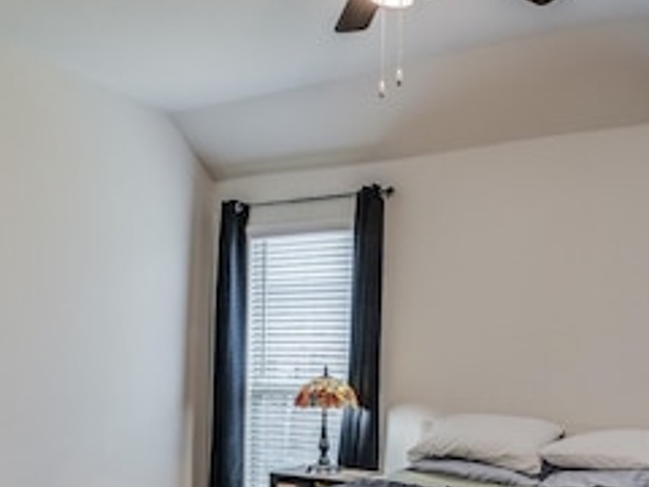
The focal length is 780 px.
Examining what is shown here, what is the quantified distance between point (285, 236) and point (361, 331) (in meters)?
0.83

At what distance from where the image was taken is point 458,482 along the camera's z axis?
3.30m

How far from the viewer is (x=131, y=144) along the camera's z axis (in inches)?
173

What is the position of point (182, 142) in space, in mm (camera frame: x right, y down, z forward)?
(-853, -578, 4793)

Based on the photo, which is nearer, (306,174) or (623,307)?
(623,307)

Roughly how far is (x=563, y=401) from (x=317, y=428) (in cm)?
143

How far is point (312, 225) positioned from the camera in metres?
4.64

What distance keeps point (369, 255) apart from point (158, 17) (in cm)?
165

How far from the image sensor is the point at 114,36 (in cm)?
363

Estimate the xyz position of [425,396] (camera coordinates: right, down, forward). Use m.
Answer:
(0.55, 0.84, 4.15)

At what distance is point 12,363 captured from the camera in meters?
3.59

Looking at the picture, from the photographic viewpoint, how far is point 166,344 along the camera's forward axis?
179 inches

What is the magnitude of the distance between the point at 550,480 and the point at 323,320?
1.71 m

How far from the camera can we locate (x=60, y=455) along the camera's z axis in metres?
3.77

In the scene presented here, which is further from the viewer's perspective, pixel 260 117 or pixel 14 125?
pixel 260 117

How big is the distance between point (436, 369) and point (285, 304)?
1.06 meters

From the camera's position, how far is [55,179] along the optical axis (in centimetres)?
390

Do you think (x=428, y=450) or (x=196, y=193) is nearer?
(x=428, y=450)

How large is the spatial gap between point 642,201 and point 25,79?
2946 millimetres

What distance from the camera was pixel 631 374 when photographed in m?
3.67

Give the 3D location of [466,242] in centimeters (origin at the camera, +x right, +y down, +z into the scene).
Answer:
(74, 2, 420)
